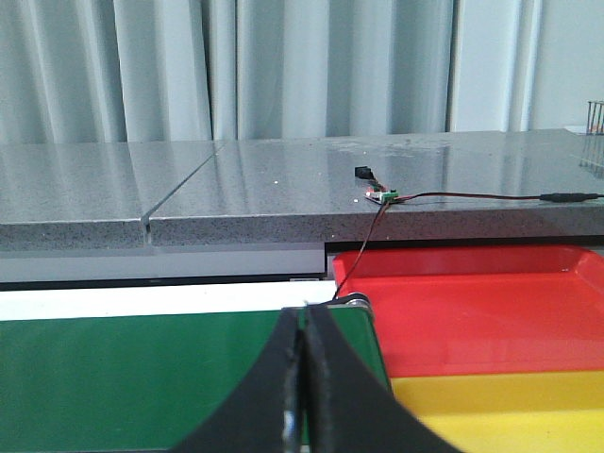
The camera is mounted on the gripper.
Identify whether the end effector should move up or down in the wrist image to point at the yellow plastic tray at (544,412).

down

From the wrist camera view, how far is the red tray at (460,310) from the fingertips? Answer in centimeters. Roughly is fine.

45

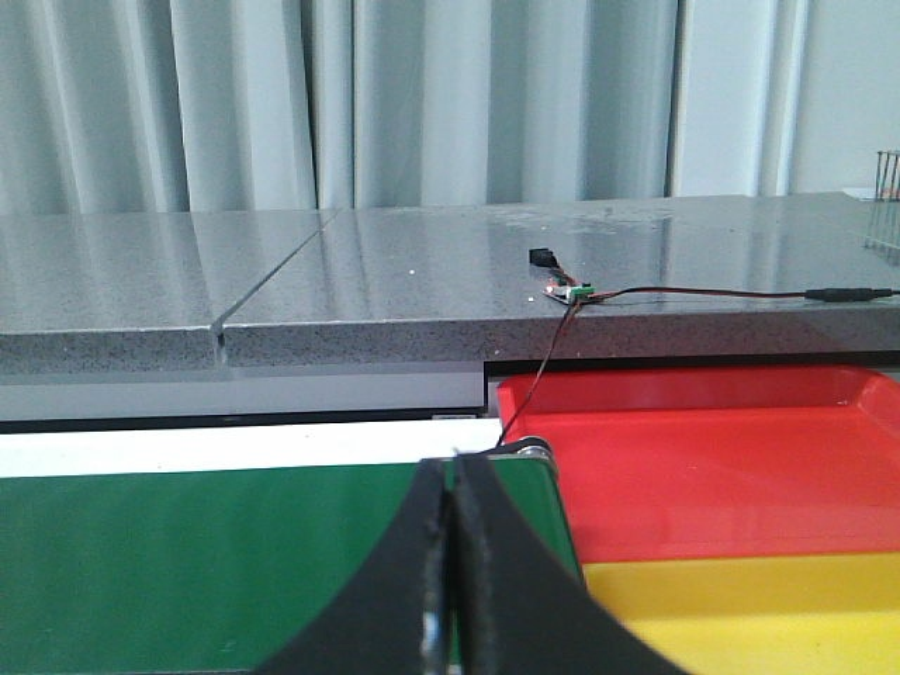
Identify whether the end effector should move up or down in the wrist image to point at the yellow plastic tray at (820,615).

down

